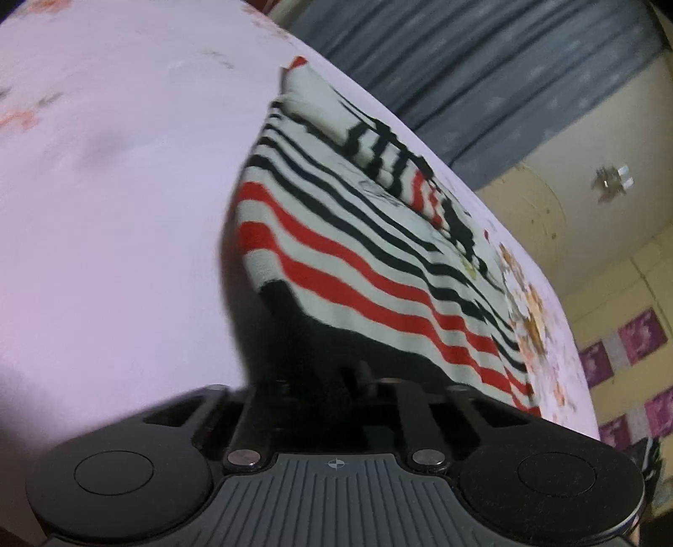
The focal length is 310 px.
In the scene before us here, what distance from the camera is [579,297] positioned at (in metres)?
2.442

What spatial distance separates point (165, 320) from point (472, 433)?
9.5cm

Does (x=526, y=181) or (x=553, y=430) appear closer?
(x=553, y=430)

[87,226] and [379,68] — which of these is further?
[379,68]

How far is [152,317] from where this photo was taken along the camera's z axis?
86 mm

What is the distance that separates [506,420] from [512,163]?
2.040m

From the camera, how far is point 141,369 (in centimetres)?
7.6

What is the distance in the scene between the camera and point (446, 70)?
4.283 ft

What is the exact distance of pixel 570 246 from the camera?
84.25 inches

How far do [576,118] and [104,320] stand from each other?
7.542ft

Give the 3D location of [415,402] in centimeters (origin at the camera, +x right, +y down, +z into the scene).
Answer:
(2.1, 3.2, 8.4)

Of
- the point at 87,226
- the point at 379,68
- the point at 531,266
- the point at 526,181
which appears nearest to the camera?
the point at 87,226

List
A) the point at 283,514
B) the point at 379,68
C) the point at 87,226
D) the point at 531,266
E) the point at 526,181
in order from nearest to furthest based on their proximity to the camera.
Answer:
the point at 283,514 → the point at 87,226 → the point at 531,266 → the point at 379,68 → the point at 526,181

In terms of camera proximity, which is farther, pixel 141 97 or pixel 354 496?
pixel 141 97

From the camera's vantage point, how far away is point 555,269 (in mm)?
2327

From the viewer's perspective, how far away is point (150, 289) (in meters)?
0.090

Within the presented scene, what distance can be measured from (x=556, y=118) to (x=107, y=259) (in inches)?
85.70

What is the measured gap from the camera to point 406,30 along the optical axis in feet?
3.828

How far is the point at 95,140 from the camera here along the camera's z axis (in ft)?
0.299

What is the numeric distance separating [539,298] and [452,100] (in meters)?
1.301

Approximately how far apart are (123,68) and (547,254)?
280.3 cm

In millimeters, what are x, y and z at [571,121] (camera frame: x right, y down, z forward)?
(1455, -1080, 1367)

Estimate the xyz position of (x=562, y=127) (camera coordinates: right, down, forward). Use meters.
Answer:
(1.393, -1.037, 1.410)
